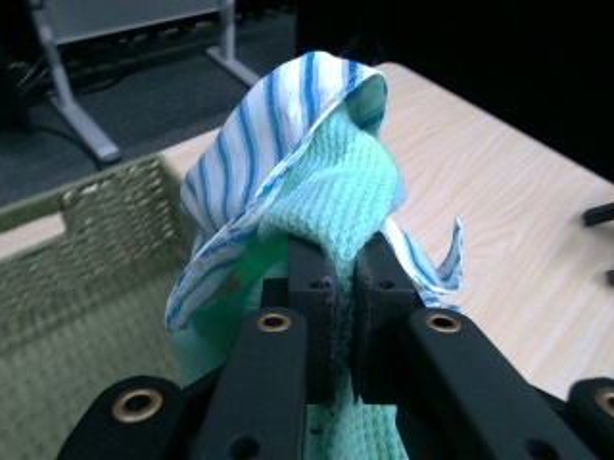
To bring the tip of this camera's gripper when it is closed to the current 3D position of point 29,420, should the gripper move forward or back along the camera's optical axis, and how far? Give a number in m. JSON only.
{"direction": "forward", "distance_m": 0.189}

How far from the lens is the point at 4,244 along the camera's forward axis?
400 mm

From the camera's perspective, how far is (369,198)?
0.105 metres

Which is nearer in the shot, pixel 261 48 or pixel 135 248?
pixel 135 248

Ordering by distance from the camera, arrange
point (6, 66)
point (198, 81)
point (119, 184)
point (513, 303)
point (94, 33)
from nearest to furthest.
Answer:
1. point (119, 184)
2. point (513, 303)
3. point (6, 66)
4. point (94, 33)
5. point (198, 81)

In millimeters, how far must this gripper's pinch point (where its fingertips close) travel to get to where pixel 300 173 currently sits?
25

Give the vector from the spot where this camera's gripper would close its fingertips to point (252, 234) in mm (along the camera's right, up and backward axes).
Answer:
(-21, 6, 1)

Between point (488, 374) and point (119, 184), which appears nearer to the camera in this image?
point (488, 374)

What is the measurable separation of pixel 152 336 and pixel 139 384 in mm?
328

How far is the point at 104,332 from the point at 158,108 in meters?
1.540

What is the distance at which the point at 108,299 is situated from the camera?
1.232ft

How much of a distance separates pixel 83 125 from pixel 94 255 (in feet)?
4.433

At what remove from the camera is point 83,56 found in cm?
182.2

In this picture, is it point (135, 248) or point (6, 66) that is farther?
point (6, 66)

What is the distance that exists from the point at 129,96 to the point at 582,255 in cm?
174.0

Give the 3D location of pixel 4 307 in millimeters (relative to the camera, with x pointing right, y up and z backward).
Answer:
(-254, -65, -340)

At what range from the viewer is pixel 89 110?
1.637 metres

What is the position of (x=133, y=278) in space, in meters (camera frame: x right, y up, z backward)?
(-0.166, -0.047, -0.393)

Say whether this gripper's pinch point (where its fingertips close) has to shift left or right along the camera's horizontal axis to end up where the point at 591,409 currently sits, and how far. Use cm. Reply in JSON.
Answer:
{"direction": "right", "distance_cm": 3.1}

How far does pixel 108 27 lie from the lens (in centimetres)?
154.0

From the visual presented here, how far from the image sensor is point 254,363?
0.060 m

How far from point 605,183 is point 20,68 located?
194.4cm

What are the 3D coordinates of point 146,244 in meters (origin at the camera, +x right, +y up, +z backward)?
(-0.157, -0.014, -0.403)

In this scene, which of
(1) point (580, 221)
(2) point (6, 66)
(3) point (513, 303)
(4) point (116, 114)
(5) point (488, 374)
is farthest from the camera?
(4) point (116, 114)

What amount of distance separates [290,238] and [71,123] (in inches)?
67.08

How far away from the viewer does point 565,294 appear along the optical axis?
0.459 metres

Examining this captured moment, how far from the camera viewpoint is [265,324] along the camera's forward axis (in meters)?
0.071
